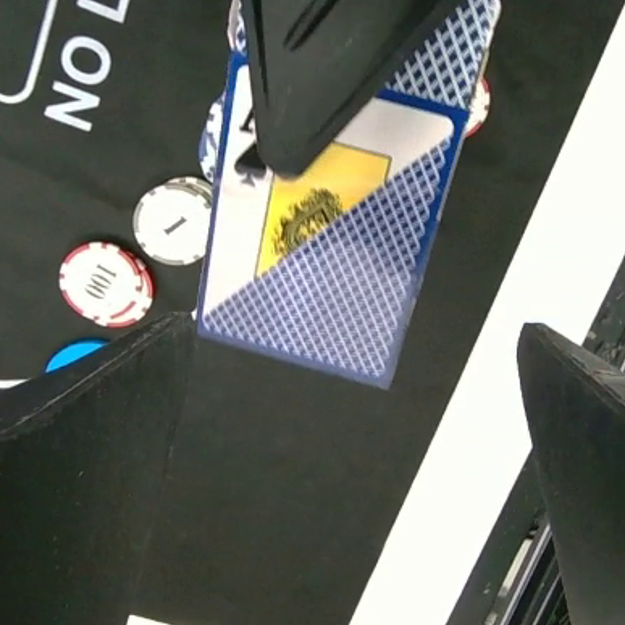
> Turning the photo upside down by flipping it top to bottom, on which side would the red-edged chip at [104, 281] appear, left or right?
Left
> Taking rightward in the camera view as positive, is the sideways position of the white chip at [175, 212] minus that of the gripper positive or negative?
Negative
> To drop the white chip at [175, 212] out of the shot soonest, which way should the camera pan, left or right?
Right
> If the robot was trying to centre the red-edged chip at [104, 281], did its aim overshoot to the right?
Yes
